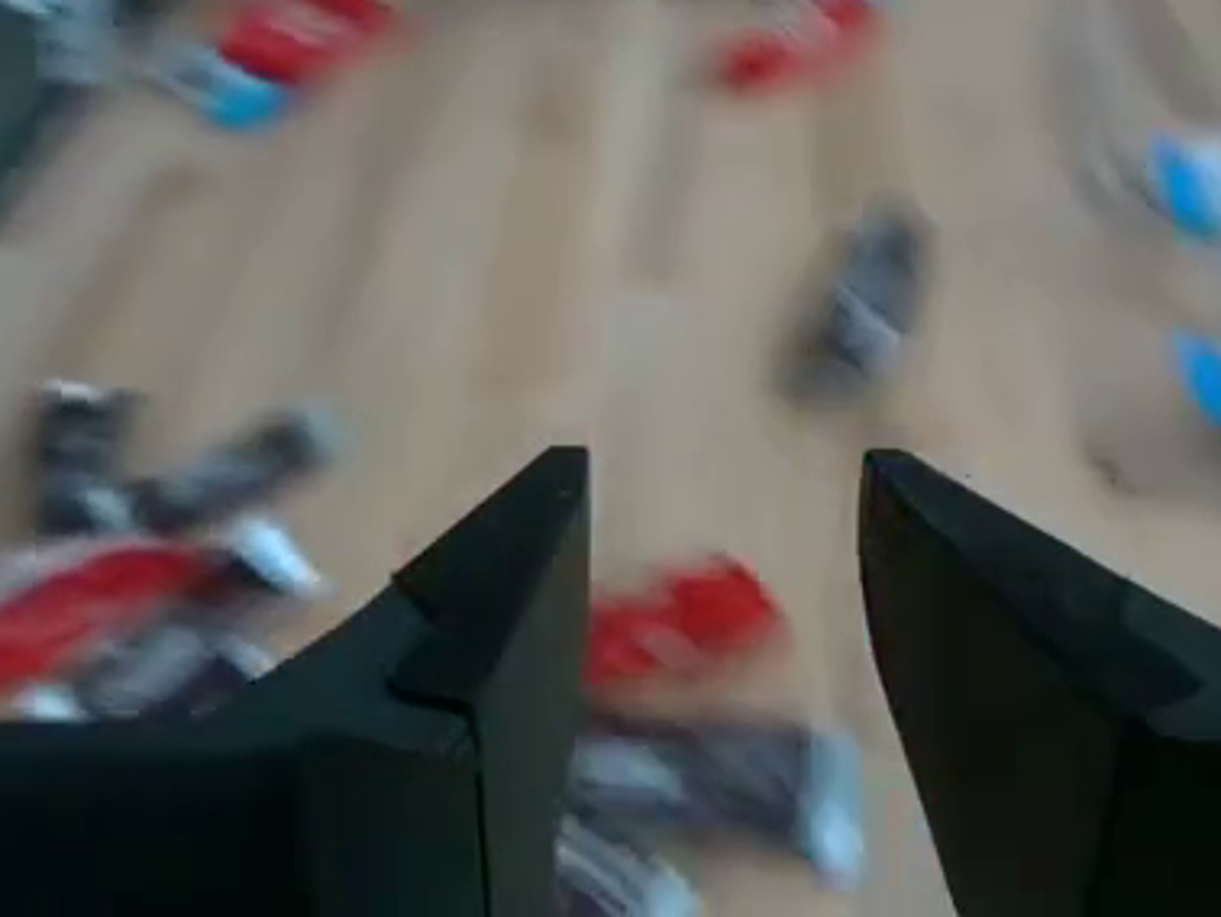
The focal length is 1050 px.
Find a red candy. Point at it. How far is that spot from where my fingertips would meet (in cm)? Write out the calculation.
Where the fingertips would meet: at (753, 509), depth: about 10.9 cm
Red candy: at (689, 624), depth: about 28.2 cm
Ahead = object depth - fingertip depth = 28.2 - 10.9 = 17.3 cm
Right of the fingertips: about 0.0 cm
Down from the fingertips: about 6.1 cm
Straight-line distance = sqrt(ahead^2 + right^2 + down^2) = sqrt(17.3^2 + 0.0^2 + 6.1^2) = 18.3 cm
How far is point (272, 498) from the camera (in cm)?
33.9
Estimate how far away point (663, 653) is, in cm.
27.8
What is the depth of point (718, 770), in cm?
25.4
